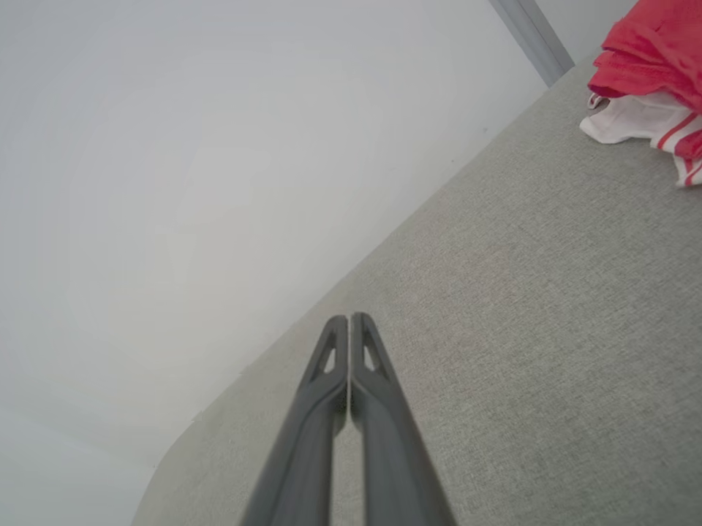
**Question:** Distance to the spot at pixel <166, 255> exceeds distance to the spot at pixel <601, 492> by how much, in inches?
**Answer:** About 19.8 inches.

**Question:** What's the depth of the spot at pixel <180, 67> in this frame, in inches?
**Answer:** About 19.9 inches.

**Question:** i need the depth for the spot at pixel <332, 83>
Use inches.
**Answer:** About 21.2 inches.

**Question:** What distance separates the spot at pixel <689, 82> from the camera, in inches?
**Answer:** About 7.6 inches.

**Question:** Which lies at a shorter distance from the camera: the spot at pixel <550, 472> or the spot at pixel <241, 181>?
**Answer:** The spot at pixel <550, 472>.

